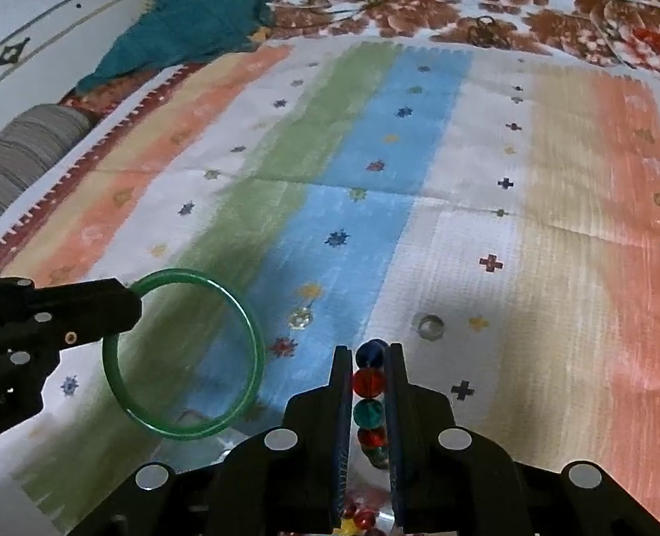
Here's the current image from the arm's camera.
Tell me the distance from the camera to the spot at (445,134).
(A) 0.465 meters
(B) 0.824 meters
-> (A) 0.465 meters
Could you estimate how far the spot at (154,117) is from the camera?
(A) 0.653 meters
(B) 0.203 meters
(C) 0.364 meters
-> (A) 0.653 meters
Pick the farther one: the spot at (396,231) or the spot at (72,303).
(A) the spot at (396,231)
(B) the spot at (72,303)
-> (A) the spot at (396,231)
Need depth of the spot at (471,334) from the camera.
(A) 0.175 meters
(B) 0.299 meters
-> (B) 0.299 meters
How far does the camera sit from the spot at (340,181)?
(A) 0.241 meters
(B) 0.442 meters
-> (B) 0.442 meters
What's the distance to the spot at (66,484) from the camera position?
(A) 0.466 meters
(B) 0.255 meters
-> (B) 0.255 meters
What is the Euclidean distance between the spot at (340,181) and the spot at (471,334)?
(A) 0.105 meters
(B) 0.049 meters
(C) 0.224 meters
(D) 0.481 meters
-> (C) 0.224 meters
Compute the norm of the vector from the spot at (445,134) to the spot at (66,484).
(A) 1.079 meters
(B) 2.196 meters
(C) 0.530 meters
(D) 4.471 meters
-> (C) 0.530 meters
